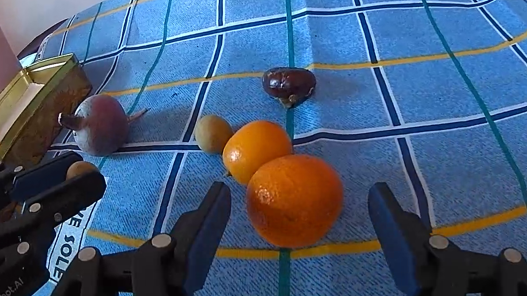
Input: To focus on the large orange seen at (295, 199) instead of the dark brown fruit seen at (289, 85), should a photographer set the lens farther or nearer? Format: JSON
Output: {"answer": "nearer"}
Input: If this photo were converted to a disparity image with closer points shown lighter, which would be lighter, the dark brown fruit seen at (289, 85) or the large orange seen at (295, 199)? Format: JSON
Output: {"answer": "the large orange"}
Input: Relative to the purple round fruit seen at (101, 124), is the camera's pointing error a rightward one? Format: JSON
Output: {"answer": "yes"}
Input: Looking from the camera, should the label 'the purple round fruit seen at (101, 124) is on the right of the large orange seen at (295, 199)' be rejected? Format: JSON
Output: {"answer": "yes"}
